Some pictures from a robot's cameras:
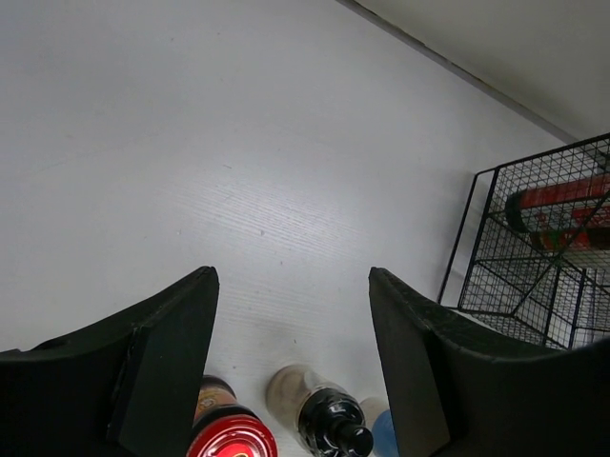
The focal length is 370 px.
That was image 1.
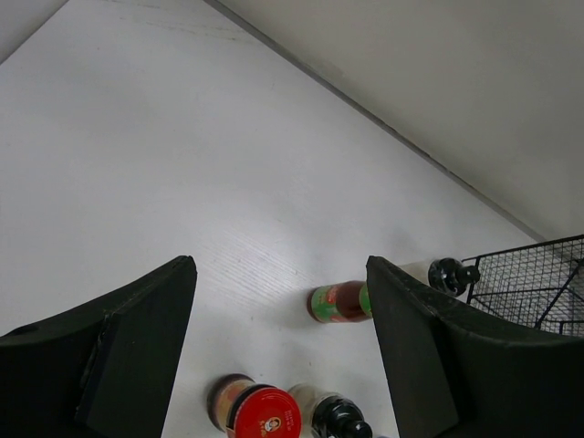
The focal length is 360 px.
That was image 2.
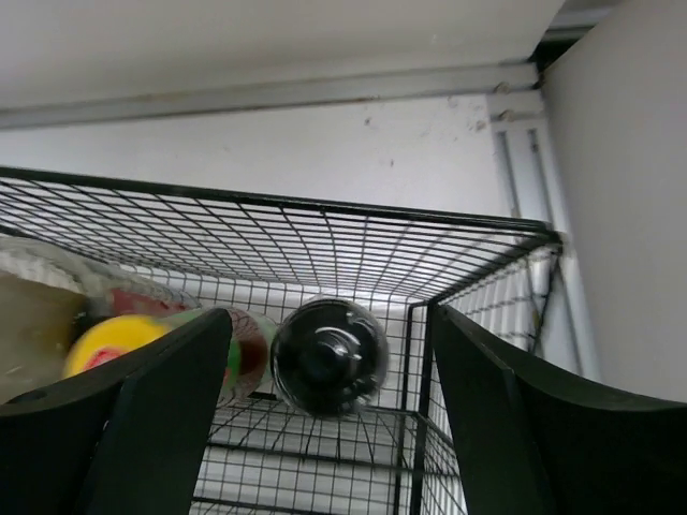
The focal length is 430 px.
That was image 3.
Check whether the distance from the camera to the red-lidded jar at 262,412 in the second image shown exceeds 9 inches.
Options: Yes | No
Yes

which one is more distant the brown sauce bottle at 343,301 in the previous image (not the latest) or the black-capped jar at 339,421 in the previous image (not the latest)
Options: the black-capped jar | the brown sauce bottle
the brown sauce bottle

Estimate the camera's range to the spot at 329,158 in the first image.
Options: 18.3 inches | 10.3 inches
18.3 inches

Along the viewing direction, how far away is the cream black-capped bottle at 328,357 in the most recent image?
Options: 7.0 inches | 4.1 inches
7.0 inches

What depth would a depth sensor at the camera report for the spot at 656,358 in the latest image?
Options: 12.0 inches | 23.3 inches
12.0 inches

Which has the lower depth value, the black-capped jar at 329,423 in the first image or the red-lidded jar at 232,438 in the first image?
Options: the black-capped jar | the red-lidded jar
the red-lidded jar

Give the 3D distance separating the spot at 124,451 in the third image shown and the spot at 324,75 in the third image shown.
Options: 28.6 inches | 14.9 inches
14.9 inches

